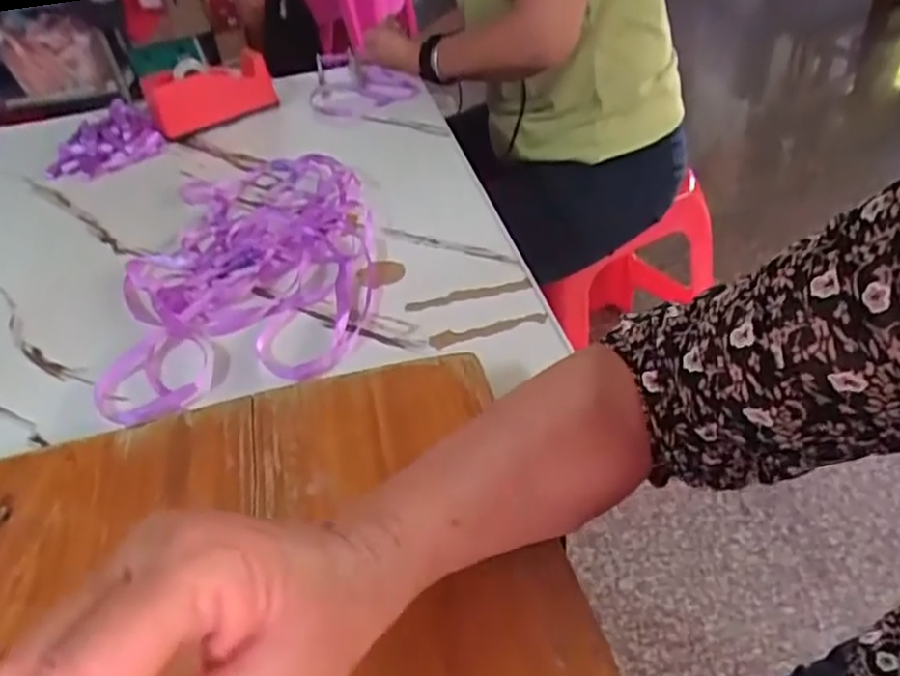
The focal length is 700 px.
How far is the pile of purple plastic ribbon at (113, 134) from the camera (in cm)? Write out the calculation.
Endpoints: (49, 177), (147, 112)
True span ~ 14.5 cm
Span in pixels = sqrt((147 - 49)**2 + (177 - 112)**2) = 118 px
Distance = focal length * true span / span in pixels = 700 * 14.5 / 118 = 86.0 cm
